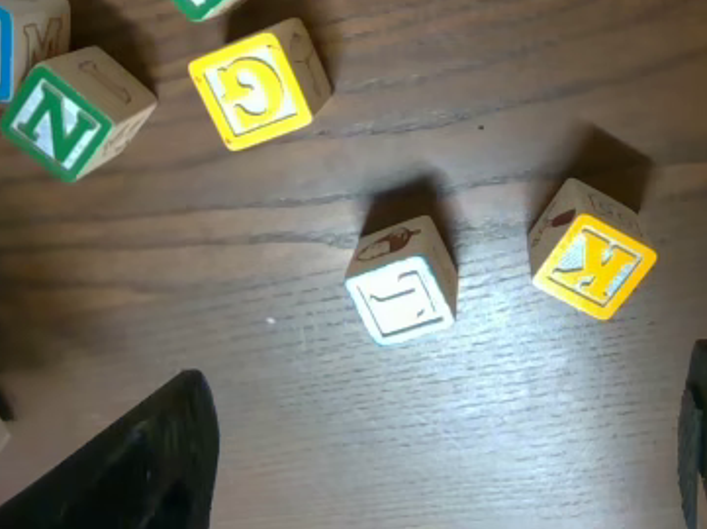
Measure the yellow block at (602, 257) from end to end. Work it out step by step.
Actual size: about 3.0 cm
Edge pixels: (570, 303), (621, 231)
Apparent size = sqrt((621 - 570)^2 + (303 - 231)^2) = 88 px
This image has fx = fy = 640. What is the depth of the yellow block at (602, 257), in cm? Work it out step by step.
Depth = focal length * actual size / apparent size = 640 * 3.0 / 88 = 21.8 cm
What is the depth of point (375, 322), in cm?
21.9
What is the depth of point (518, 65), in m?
0.214
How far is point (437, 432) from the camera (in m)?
0.273
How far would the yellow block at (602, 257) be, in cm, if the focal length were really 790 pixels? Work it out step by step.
Depth = focal length * actual size / apparent size = 790 * 3.0 / 88 = 26.9 cm
